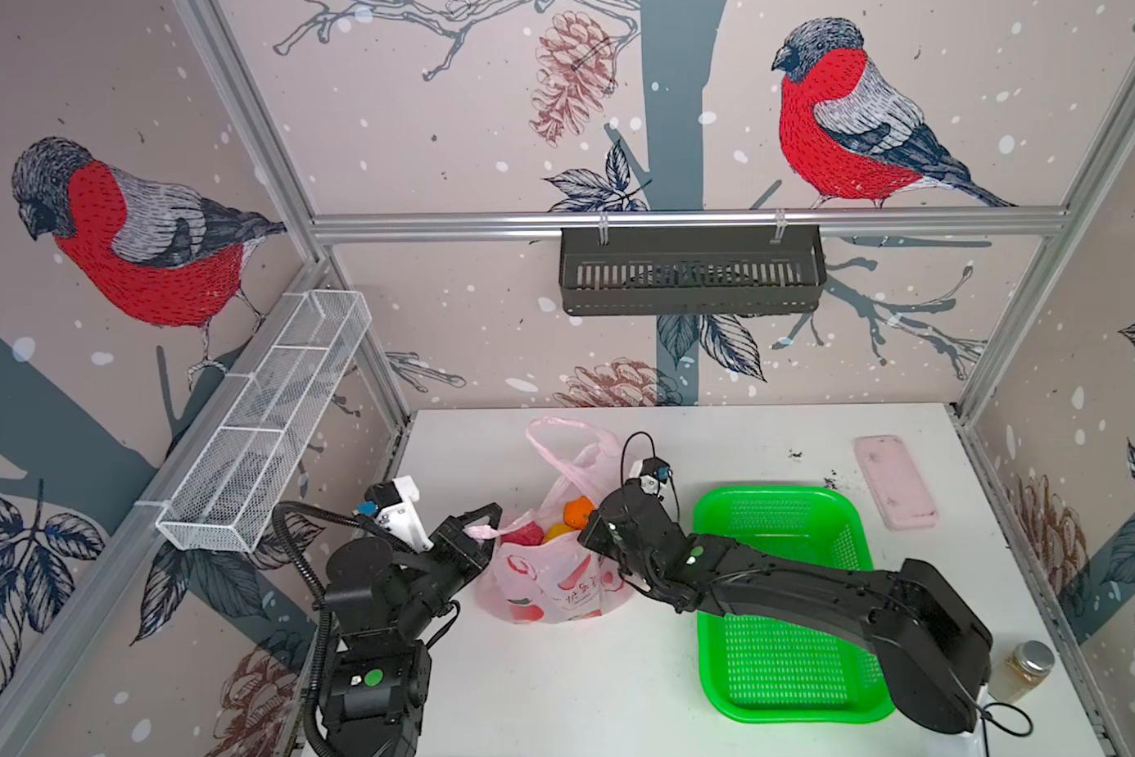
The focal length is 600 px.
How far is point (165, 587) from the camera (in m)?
0.700
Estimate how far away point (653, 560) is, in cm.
66.8
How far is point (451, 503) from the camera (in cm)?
110.2
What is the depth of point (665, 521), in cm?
67.3
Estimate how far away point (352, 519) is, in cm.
62.8
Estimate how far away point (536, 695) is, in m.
0.882
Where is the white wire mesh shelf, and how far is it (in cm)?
(250, 441), 77.9 cm
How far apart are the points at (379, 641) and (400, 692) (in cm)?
5.8
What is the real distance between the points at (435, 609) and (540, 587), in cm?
22.3
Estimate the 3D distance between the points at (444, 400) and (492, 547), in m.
0.684
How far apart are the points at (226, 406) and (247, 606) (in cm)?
28.6
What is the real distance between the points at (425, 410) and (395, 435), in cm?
9.1
